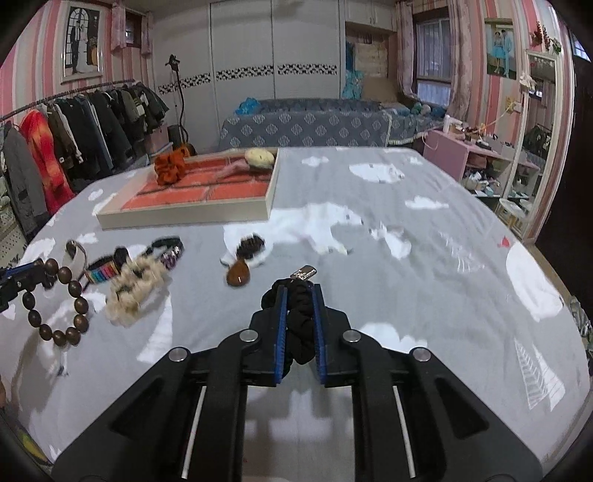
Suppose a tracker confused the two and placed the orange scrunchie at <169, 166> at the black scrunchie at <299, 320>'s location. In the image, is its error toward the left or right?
right
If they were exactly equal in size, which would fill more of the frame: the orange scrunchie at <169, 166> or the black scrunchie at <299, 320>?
the black scrunchie
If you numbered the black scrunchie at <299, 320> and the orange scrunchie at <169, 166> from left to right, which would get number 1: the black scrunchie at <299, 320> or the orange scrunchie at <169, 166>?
the orange scrunchie
